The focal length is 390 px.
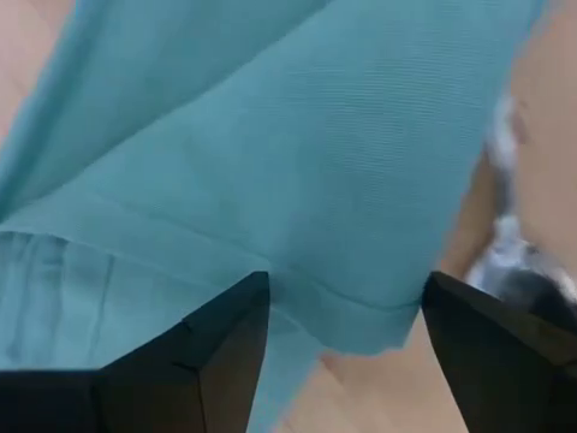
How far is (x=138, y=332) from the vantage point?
5.70 inches

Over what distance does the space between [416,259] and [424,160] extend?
0.029 meters

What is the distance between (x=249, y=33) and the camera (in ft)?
0.396

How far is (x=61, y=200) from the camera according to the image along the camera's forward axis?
131 mm

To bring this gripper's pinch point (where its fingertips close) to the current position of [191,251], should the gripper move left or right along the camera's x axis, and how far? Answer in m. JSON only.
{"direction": "left", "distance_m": 0.048}

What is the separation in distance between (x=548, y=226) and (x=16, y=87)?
188 millimetres

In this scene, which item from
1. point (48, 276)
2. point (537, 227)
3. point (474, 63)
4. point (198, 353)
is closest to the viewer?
point (198, 353)

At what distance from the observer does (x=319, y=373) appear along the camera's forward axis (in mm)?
148

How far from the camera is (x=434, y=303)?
0.096m

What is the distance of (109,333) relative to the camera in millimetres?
147

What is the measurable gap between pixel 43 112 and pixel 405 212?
0.119 m

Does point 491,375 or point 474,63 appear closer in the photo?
point 491,375

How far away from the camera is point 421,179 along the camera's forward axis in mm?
110

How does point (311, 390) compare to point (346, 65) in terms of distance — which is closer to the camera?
point (346, 65)

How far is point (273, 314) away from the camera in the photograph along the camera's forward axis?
133 mm

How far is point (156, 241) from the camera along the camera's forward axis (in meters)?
0.131

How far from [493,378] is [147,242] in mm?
106

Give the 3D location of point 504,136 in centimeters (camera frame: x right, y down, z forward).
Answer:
(6.7, -2.5, 11.8)

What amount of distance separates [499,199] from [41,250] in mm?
157

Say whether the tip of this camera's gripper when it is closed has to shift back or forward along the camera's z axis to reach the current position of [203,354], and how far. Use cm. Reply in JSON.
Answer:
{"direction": "back", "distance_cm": 4.6}

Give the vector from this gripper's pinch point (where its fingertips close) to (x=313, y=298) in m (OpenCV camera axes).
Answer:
(-0.008, 0.007, 0.017)

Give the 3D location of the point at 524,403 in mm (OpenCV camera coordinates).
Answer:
(40, 31, 63)

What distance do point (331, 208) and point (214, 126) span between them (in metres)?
0.045

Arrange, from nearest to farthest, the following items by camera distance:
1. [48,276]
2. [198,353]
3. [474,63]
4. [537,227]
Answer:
[198,353]
[474,63]
[537,227]
[48,276]

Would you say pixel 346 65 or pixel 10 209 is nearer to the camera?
pixel 346 65

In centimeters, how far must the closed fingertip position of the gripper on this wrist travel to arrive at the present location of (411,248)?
2.3

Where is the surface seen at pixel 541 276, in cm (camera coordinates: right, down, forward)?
(8.2, 1.9, 12.1)
